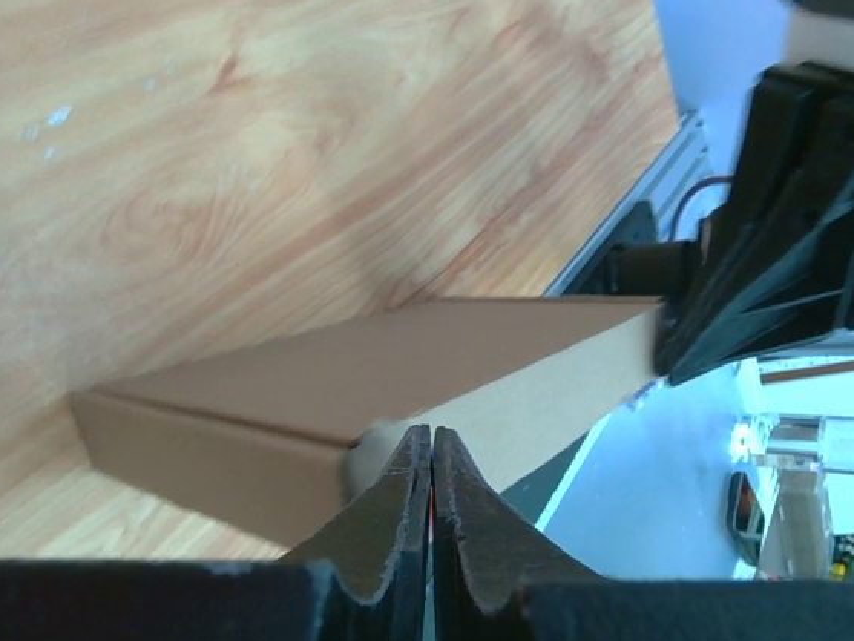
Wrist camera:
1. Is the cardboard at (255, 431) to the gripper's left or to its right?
left
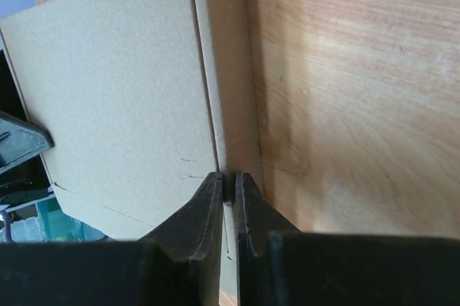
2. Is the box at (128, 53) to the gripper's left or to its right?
left
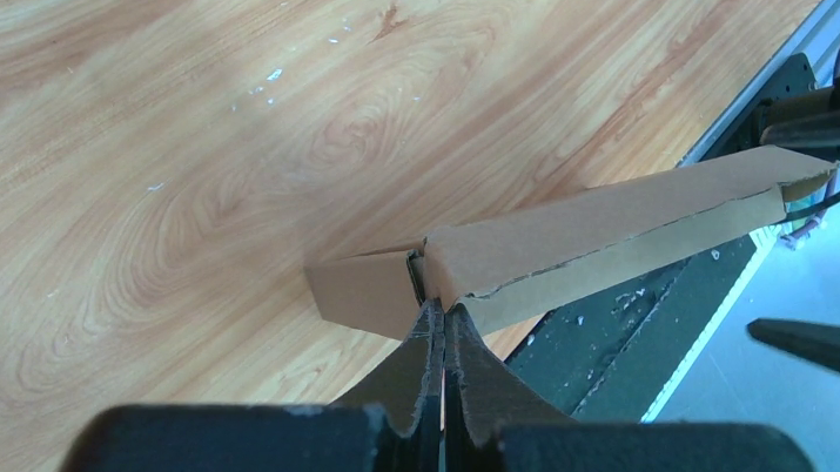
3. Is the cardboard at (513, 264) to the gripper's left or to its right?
right
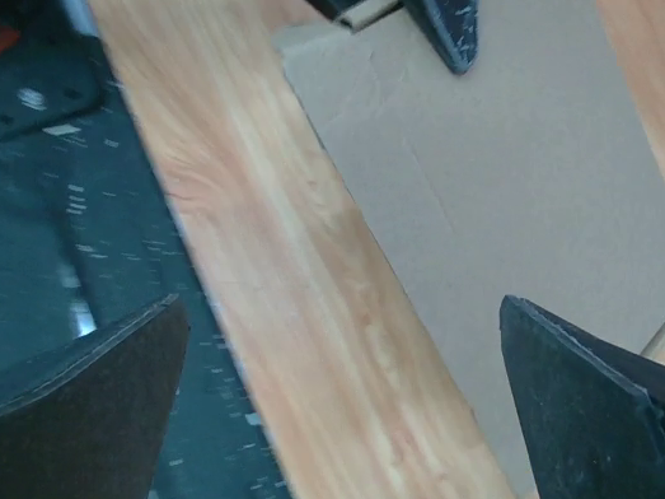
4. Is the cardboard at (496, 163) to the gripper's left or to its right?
right
